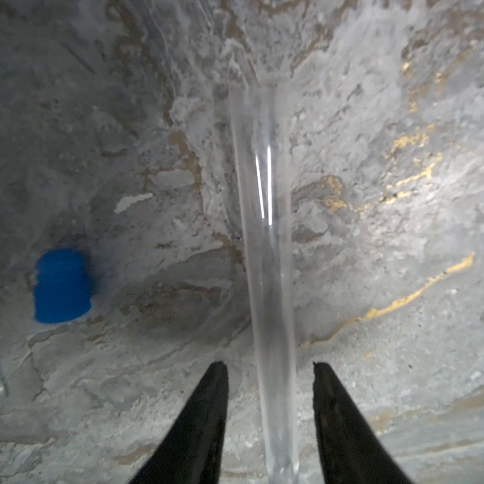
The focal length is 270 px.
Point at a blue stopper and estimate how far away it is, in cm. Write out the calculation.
Pixel: (63, 289)
Edge pixels: (59, 249), (64, 321)
Apparent size = √((64 - 59)² + (321 - 249)²) = 72 px
True size ≈ 2.3 cm
Distance from the camera = focal length · true size / apparent size = 270 · 2.3 / 72 = 8.6 cm
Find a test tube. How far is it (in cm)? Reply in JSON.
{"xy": [259, 130], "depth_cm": 8.0}
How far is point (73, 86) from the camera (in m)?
0.081
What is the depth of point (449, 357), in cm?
10.0
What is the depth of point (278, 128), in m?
0.080
